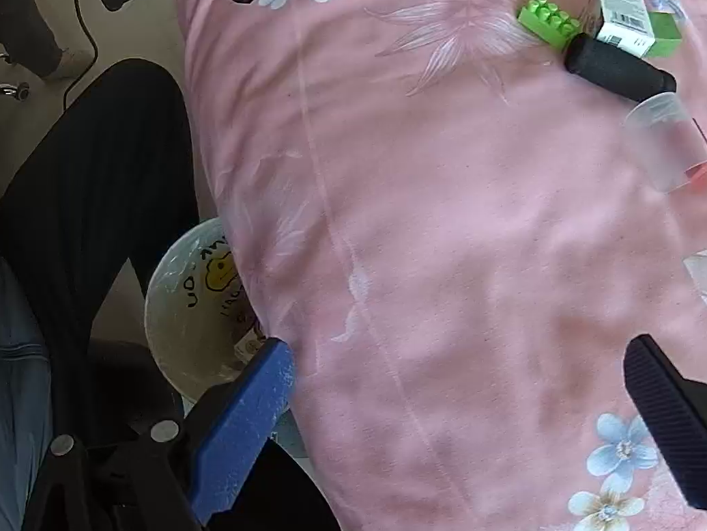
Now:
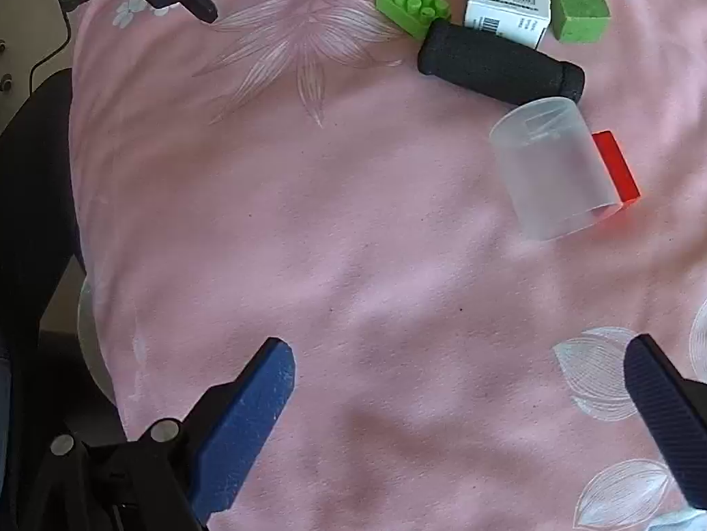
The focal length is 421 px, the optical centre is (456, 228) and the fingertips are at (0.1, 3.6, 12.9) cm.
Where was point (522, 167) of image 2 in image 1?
[652, 139]
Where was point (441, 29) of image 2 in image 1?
[588, 40]
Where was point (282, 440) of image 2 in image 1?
[509, 346]
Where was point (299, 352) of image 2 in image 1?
[512, 275]
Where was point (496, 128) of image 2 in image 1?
[632, 112]
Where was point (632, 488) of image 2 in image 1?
out of view
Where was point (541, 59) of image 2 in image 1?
[648, 67]
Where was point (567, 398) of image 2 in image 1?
[697, 296]
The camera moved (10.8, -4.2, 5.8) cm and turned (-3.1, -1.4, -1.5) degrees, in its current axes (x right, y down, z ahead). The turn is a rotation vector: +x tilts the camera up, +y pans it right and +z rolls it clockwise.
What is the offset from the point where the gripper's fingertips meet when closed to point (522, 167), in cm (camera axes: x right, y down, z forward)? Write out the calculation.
Match in image 1: (652, 139)
Lens distortion: too large to triangulate
Depth ≈ 19.4 cm
Right of the camera = (x - centre x) · depth / focal length = (522 - 456) · 19.4 / 421 = 3.0 cm
Down from the camera = (y - centre y) · depth / focal length = (167 - 228) · 19.4 / 421 = -2.8 cm
Offset = (right, down, depth) - fingertips = (3.0, -2.8, 19.4) - (0.1, 3.6, 12.9) = (2.9, -6.4, 6.5) cm
Is that point where the fingertips would close? no
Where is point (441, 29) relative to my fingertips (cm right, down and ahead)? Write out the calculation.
Match in image 1: (588, 40)
Lens distortion: too large to triangulate
Depth ≈ 19.0 cm
Right of the camera ≈ -0.8 cm
Down from the camera ≈ -9.8 cm
Offset = (right, down, depth) - fingertips = (-0.8, -9.8, 19.0) - (0.1, 3.6, 12.9) = (-0.9, -13.4, 6.1) cm
Is that point where the fingertips would close? no
